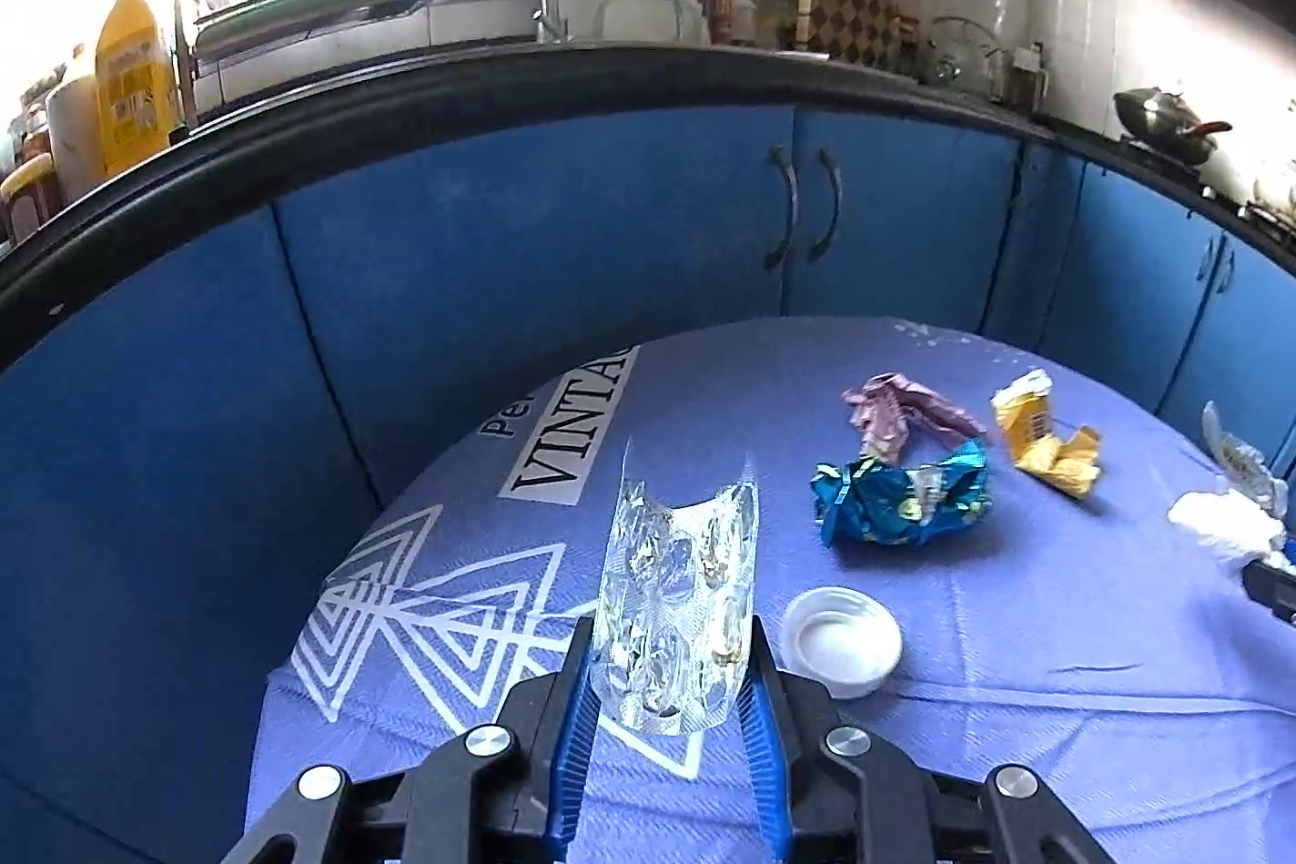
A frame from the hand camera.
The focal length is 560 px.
If I put my fingers on the right side of the silver pill blister pack, from the camera's view, are they between the silver pill blister pack and the pink wrapper @ (x=897, y=407)?
Answer: yes
From the camera's own point of view, is the blue foil wrapper @ (x=902, y=493) toward its left or right?
Answer: right
If you flipped this picture across its vertical axis, on which side of the pink wrapper @ (x=897, y=407) would the silver pill blister pack be: left or right?
Answer: right
Would the torn yellow packet @ (x=1047, y=438) get closer to the centre if the camera's view shifted left?
Answer: no
Moving rightward in the image from the white lid, is the gripper heading toward or away from the torn yellow packet @ (x=1047, y=438)?
Answer: toward
